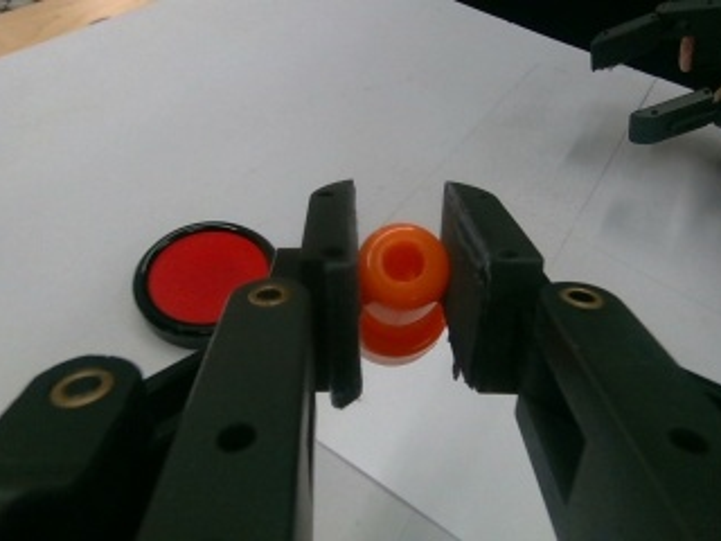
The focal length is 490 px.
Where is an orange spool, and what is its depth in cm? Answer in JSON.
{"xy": [402, 255], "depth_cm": 10.5}
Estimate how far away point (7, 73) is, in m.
0.328
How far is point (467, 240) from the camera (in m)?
0.094
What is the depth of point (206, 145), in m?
0.307
